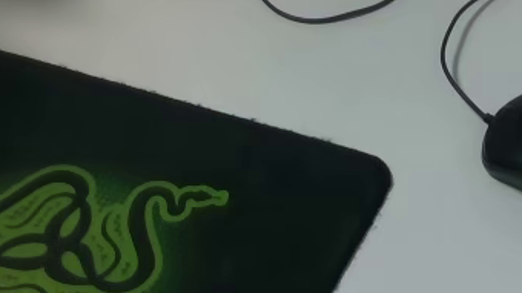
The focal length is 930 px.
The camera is 0.362 m above the work surface.
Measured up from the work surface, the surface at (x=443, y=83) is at 0.000 m.
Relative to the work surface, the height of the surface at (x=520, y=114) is 0.026 m.
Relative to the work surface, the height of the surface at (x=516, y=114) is 0.025 m.
